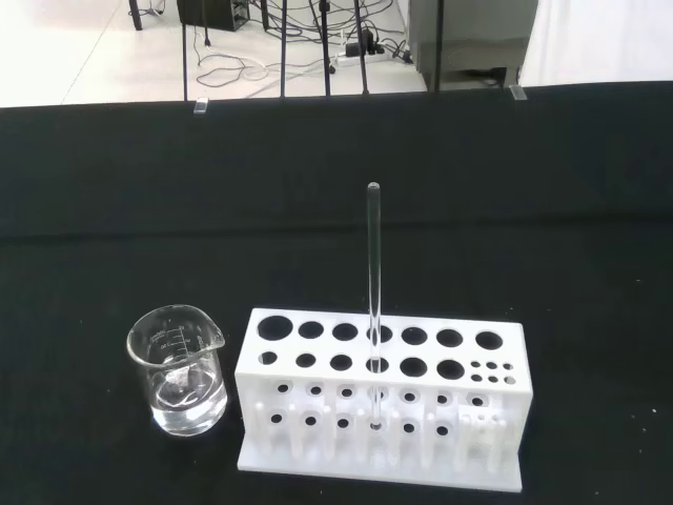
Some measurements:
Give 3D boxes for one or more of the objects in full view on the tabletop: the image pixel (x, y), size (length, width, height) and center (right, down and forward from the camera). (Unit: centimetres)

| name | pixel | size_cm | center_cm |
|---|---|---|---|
| white test tube rack | [449, 404] | [22.4, 9.8, 8.9] | [3.6, 12.0, 53.1] |
| glass beaker | [175, 347] | [7.1, 6.8, 9.8] | [-13.1, 10.1, 55.1] |

